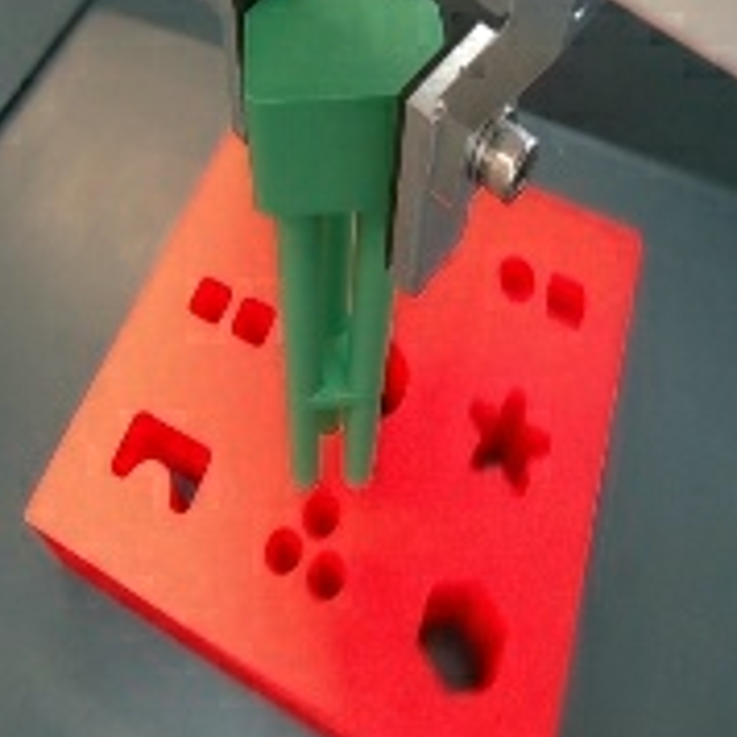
Compute the depth of the spot at pixel (x=101, y=432) in camera coordinates.
=> 0.291 m
Estimate how far from the lens the spot at pixel (x=627, y=656) is.
=> 0.319 m
depth of the spot at pixel (x=647, y=221)
=> 0.418 m
Between the spot at pixel (x=416, y=507) and the spot at pixel (x=718, y=590), what's closest to the camera?
=> the spot at pixel (x=416, y=507)
